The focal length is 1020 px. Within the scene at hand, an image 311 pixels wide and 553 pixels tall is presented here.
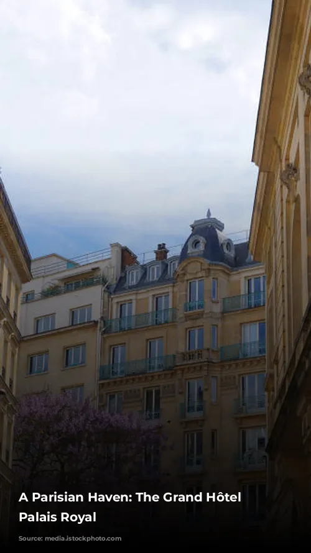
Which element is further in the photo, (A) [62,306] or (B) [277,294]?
(A) [62,306]

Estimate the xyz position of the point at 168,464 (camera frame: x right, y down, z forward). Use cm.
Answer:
(77, 1077, 5816)

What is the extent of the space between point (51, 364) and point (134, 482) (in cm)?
1154

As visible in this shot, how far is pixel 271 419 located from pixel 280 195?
7.52m

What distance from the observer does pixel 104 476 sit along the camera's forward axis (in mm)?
55188

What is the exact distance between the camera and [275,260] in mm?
32125

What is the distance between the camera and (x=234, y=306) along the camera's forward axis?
60.2 metres

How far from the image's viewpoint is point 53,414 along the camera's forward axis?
188ft

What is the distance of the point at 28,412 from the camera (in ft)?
188

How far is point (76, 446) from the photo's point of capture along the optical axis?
56219mm

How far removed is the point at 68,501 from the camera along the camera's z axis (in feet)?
178

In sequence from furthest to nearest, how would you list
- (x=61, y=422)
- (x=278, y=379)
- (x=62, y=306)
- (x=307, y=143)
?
1. (x=62, y=306)
2. (x=61, y=422)
3. (x=278, y=379)
4. (x=307, y=143)

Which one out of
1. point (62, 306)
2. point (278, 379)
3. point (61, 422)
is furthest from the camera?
point (62, 306)

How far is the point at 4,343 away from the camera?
45250mm

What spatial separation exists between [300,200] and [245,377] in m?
33.7

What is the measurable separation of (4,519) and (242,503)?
591 inches

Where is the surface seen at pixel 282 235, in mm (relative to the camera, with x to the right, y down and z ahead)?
(3653, -1170, 29188)

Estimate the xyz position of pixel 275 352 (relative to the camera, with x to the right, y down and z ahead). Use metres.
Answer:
(3.72, 2.37, 31.56)

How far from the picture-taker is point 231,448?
5656 cm

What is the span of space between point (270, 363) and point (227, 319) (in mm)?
26068

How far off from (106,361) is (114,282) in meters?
5.96

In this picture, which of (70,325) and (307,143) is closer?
(307,143)
